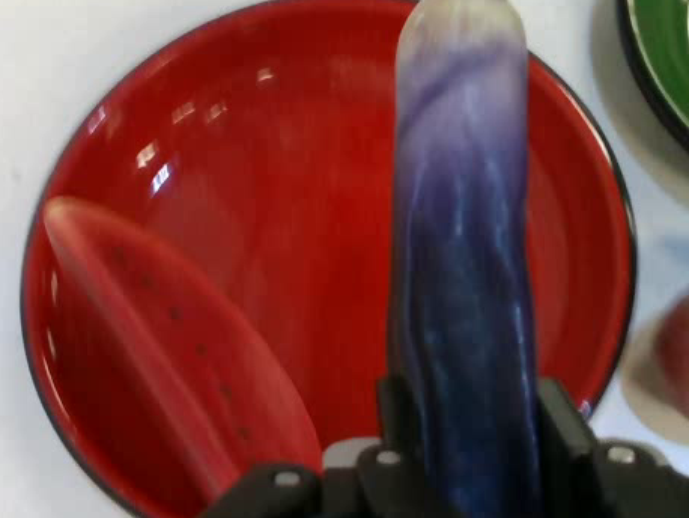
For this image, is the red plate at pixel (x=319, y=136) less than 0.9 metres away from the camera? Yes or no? Yes.
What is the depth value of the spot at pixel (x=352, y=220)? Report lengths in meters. Approximately 0.40 metres.
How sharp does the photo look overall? Somewhat soft and slightly blurry
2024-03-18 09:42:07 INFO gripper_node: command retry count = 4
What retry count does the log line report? 4 retries
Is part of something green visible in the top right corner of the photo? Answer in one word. Yes
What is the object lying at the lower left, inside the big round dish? It is a slice of watermelon, which looks like a toy.
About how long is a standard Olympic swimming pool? A standard Olympic swimming pool is 50 metres long.
